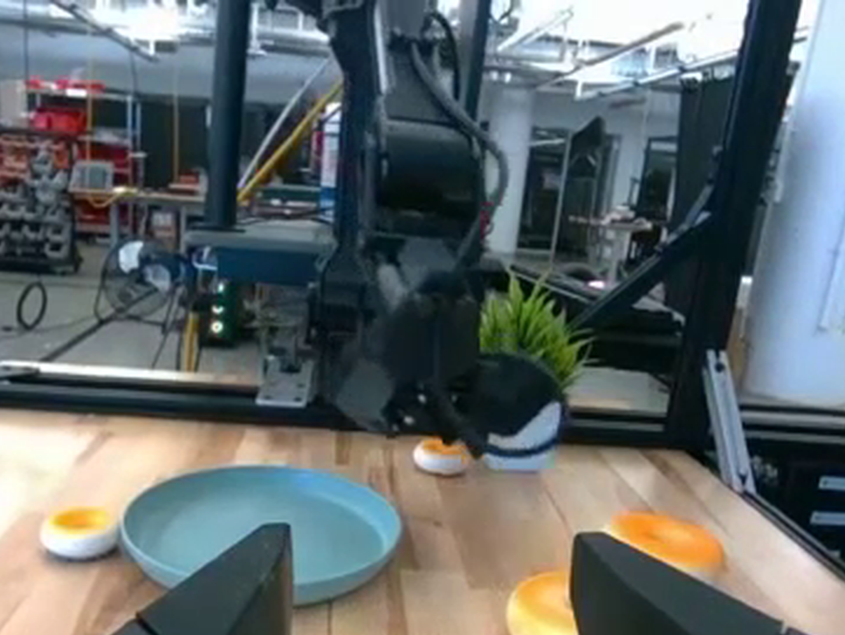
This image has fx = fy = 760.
**Question:** Say the move that gets the fingers lined up with the orange donut at x=541, y=617.
(A) 3.1 inches right and 6.9 inches up
(B) 3.1 inches right and 6.9 inches down
(C) 3.1 inches left and 6.9 inches up
(D) 3.1 inches left and 6.9 inches down
**Answer:** B

**Question:** How far must you still advance to be level with the orange donut at x=541, y=617?
(A) 6.5 inches
(B) 9.8 inches
**Answer:** B

**Question:** How far forward, along the gripper's axis, is the teal plate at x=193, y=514 from the tips of the jaws?
(A) 26.3 inches
(B) 8.2 inches
(C) 14.7 inches
(D) 47.2 inches
**Answer:** C

**Question:** Sideways adjustment for the teal plate?
(A) 5.4 inches left
(B) 5.4 inches right
**Answer:** A

